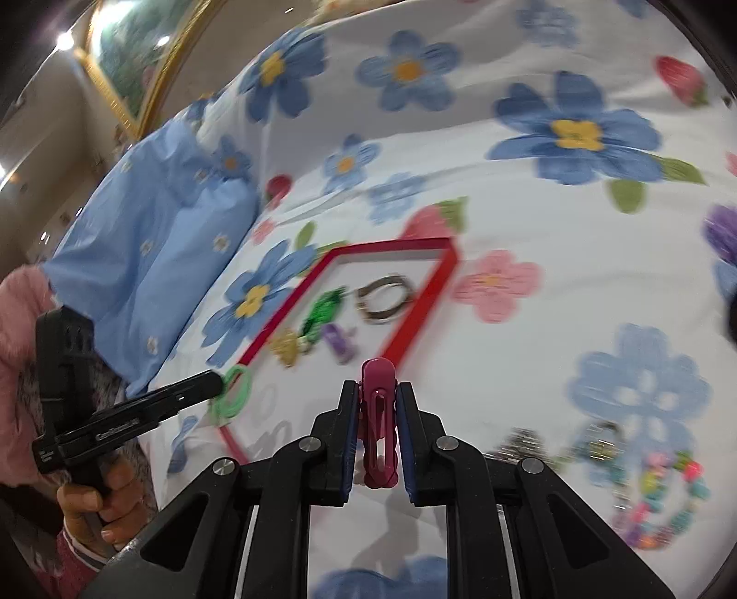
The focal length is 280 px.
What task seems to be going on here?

Sorting small accessories

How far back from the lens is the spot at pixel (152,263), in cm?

60.7 cm

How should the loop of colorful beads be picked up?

Grip it gently and lift it without pulling hard, so the string doesn't snap.

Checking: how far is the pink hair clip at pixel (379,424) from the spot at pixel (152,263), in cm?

81.8 cm

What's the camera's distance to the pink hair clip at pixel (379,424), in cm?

11.5 cm

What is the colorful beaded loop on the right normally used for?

It is normally worn around the wrist as jewelry.

